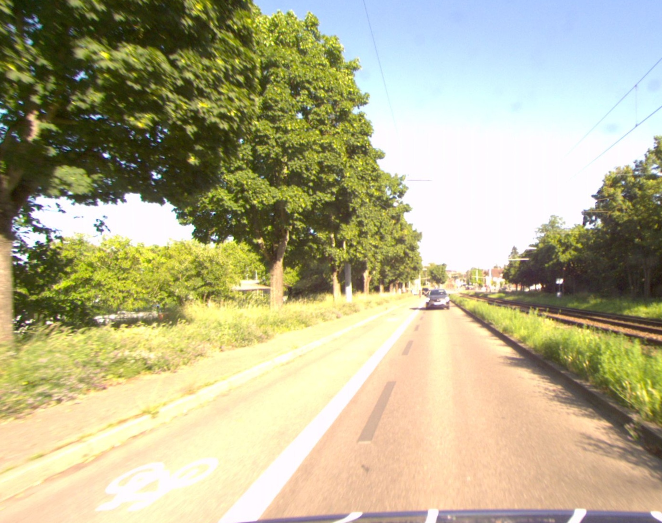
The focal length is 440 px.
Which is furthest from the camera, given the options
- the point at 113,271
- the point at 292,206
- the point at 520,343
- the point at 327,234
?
the point at 113,271

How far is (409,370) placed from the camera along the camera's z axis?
8.63m

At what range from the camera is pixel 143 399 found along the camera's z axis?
737cm

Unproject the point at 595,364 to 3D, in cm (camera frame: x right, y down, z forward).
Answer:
(410, 158, 592)

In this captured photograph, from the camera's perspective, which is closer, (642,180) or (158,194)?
(158,194)

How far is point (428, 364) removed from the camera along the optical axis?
29.9ft

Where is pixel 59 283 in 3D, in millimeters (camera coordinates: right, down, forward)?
(-7854, 749, 15599)

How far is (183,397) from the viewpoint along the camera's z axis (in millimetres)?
7064

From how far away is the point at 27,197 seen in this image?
28.1 ft

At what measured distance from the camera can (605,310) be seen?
22.0 m

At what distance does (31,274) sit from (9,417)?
270 inches

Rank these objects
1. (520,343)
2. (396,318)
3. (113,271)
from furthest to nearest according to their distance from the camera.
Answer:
(113,271)
(396,318)
(520,343)

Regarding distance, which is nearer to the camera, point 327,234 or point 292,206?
point 292,206

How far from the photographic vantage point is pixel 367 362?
10180 mm

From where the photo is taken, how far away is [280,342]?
14091 millimetres

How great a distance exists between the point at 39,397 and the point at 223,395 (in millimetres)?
2272

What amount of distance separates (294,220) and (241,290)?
4445 cm

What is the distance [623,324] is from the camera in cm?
1663

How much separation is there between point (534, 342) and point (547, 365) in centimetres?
144

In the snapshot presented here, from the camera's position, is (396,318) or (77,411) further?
(396,318)

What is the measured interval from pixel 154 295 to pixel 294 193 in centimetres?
4354

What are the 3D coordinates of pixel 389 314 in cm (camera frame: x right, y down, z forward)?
(422, 361, 2958)

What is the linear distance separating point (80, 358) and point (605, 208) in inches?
1450
